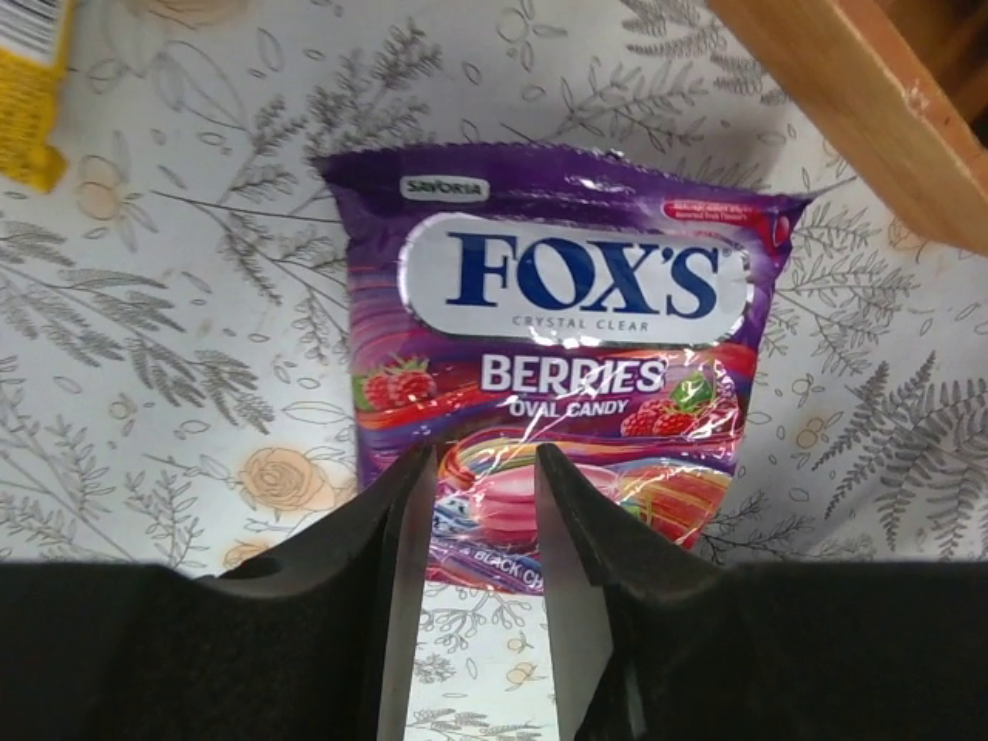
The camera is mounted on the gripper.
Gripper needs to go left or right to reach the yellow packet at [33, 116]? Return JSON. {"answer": "left"}
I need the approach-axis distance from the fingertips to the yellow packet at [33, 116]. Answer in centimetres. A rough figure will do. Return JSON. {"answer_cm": 6}
